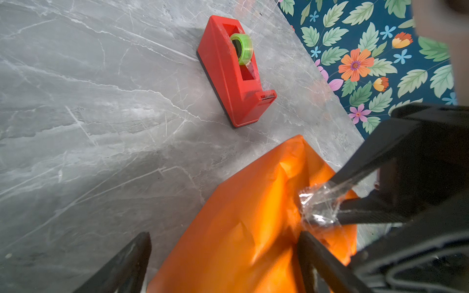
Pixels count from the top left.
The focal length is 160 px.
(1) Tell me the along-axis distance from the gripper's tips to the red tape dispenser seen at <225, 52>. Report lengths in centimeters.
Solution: 21.0 centimeters in the pointing direction.
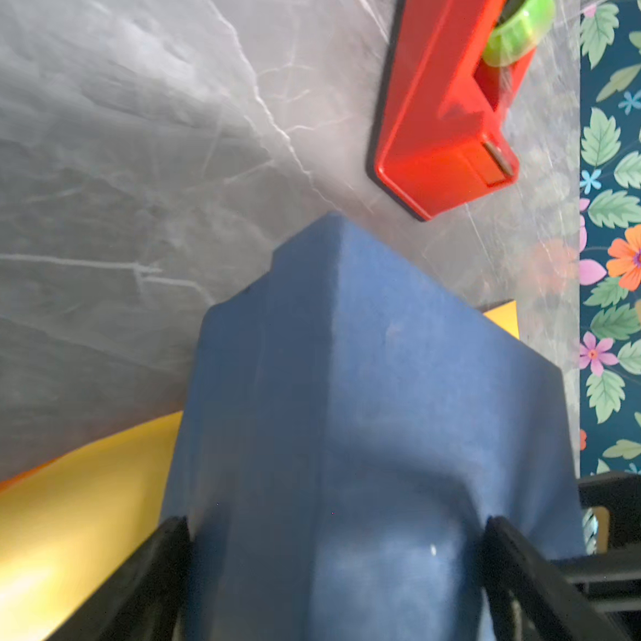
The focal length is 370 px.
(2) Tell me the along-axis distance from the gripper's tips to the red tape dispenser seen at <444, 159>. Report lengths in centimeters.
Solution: 14.9 centimeters in the pointing direction.
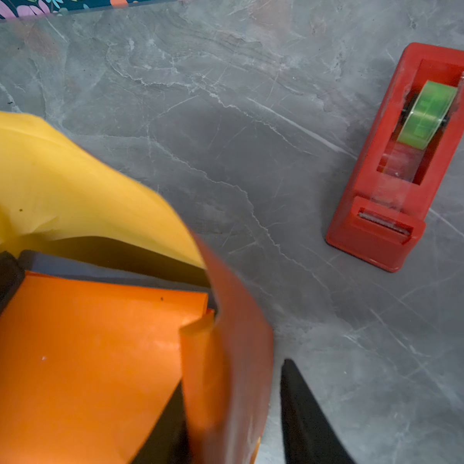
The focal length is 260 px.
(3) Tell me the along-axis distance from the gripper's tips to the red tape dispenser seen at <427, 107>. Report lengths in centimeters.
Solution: 12.6 centimeters in the pointing direction.
